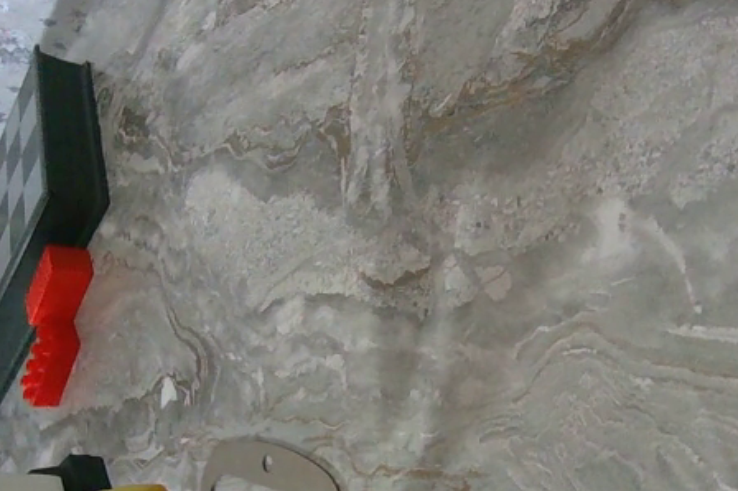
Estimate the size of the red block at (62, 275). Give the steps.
Actual size ≈ 6.2 cm
Endpoints: (44, 321), (74, 247)
Size in the image = sqrt((74 - 44)^2 + (321 - 247)^2) = 80 px
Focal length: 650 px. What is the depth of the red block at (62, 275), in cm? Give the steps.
Depth = focal length * actual size / size in the image = 650 * 6.2 / 80 = 50.4 cm
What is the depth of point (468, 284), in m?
0.23
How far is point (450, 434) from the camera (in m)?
0.22
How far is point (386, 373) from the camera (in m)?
0.25
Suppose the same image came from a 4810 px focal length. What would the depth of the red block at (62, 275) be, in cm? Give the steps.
Depth = focal length * actual size / size in the image = 4810 * 6.2 / 80 = 372.8 cm
